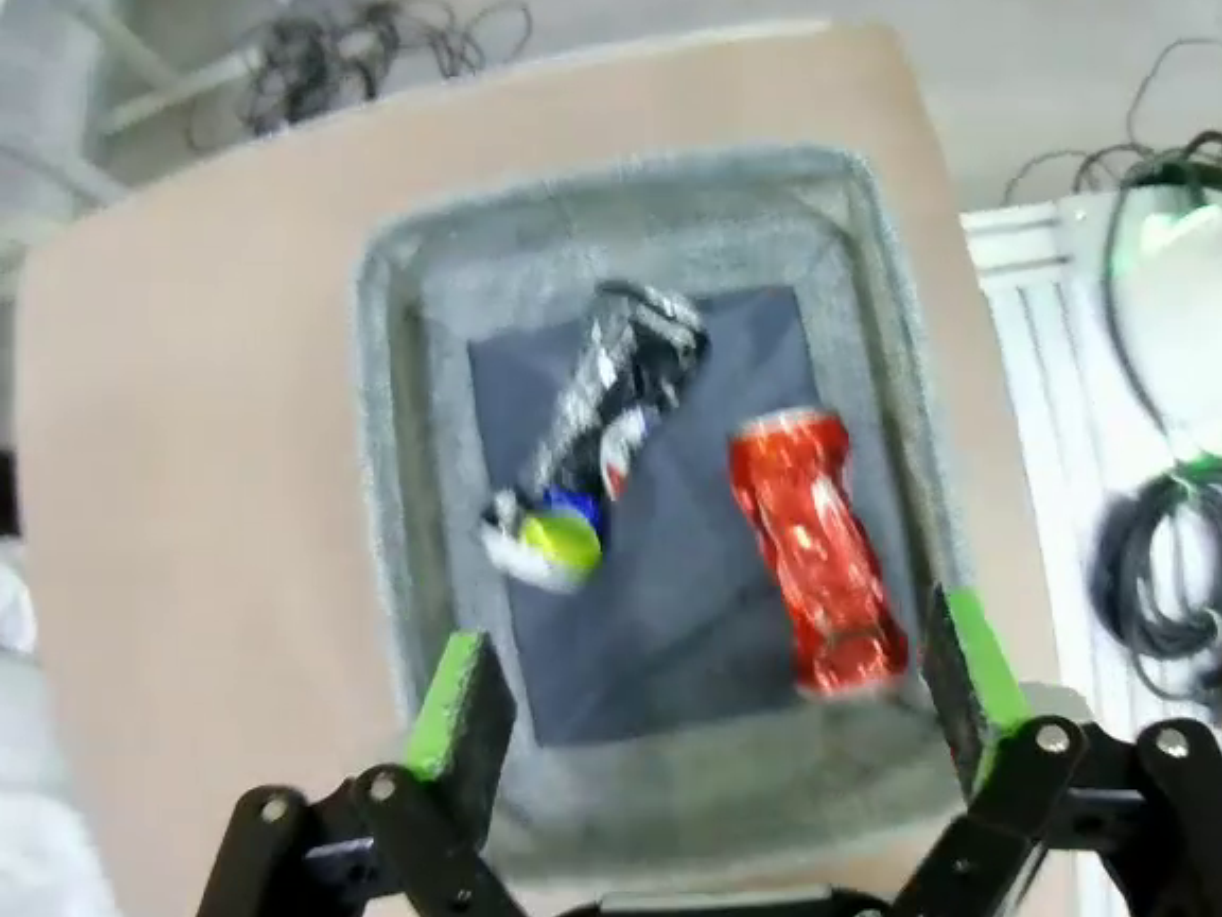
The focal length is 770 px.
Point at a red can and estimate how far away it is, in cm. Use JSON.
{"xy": [817, 565], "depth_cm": 31.4}
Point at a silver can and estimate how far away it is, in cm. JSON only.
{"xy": [605, 406], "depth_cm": 31.6}
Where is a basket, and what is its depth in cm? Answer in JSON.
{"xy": [404, 438], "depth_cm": 30.8}
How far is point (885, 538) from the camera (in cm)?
35.1
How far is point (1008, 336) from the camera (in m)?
0.510
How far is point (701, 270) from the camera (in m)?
0.362
